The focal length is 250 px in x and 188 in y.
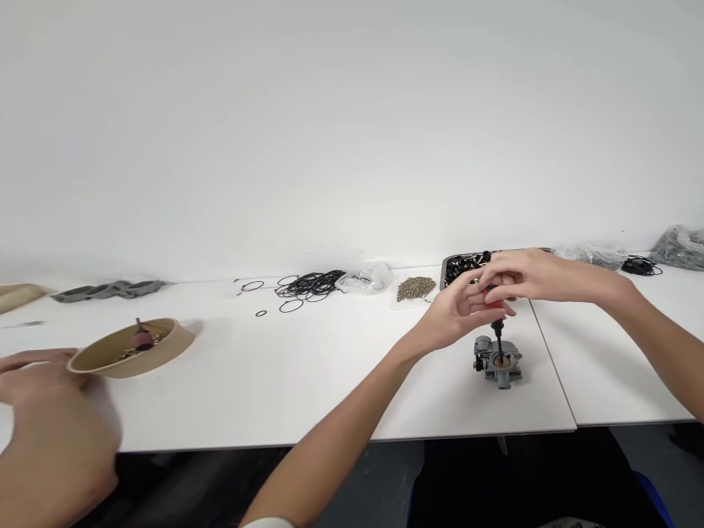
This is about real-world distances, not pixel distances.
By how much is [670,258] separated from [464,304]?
0.63m

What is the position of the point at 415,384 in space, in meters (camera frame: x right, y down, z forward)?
(0.093, 0.257, 0.394)

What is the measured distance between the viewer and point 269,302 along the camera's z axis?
80.4 centimetres

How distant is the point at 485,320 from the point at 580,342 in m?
0.28

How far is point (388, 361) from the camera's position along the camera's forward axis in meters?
0.27

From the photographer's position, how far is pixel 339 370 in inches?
23.33

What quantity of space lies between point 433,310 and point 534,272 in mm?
121

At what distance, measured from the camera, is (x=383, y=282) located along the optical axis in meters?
0.68

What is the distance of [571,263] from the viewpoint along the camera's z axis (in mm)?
165

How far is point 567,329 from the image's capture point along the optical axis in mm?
344

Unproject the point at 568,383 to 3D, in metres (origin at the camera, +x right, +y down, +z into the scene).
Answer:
(0.305, 0.246, 0.277)

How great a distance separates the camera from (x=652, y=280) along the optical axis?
1.162 ft

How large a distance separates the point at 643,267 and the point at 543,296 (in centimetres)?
53.7

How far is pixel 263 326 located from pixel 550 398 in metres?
0.64

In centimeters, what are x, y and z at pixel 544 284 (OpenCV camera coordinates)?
(16.4, 2.5, 17.9)

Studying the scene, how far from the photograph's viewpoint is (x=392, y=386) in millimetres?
276

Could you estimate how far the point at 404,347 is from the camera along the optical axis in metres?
0.26

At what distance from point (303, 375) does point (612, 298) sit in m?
0.63
